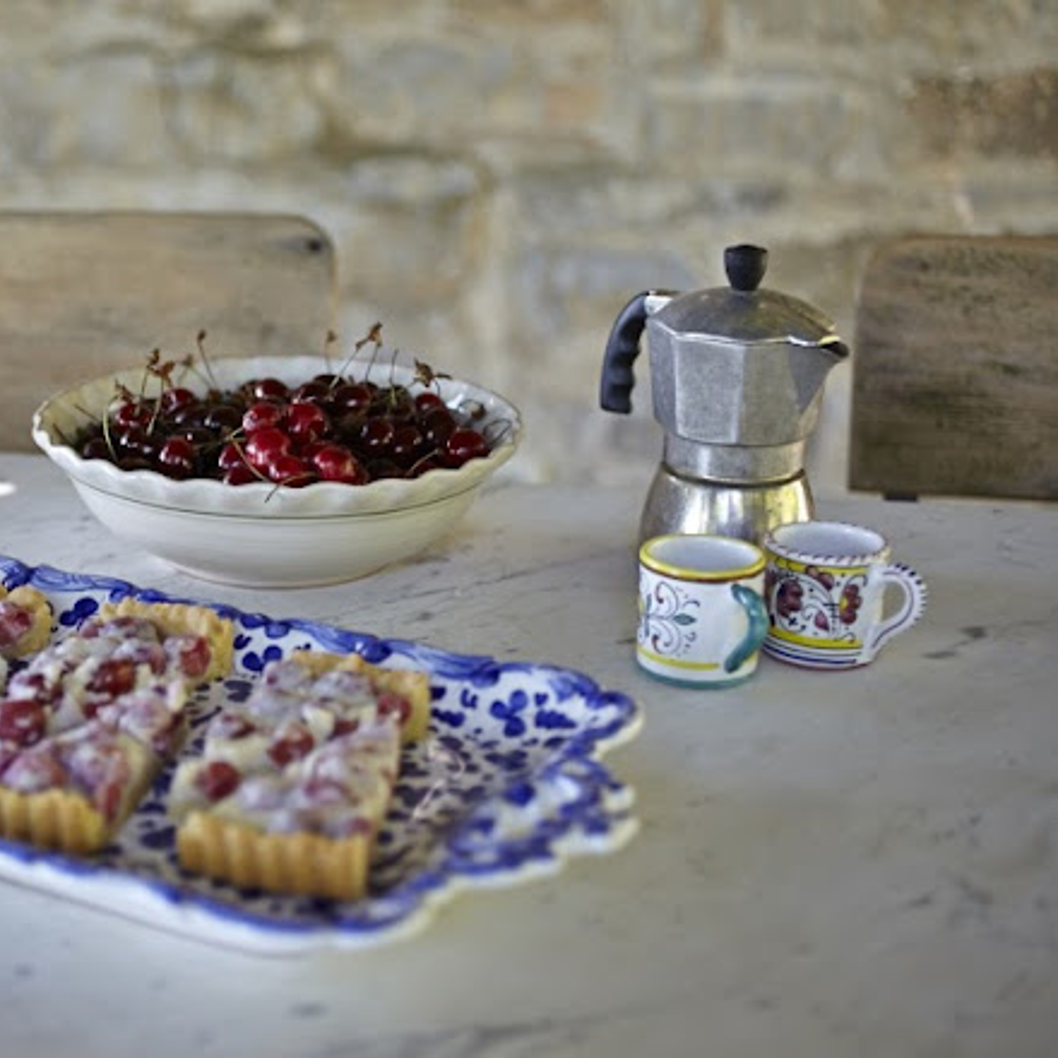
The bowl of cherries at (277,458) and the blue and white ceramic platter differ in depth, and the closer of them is the blue and white ceramic platter.
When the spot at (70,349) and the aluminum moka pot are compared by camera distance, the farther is the spot at (70,349).
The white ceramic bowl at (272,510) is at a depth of 4.3 feet.
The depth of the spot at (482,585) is 4.6 feet.
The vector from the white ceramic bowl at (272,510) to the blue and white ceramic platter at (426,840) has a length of 0.9 feet.
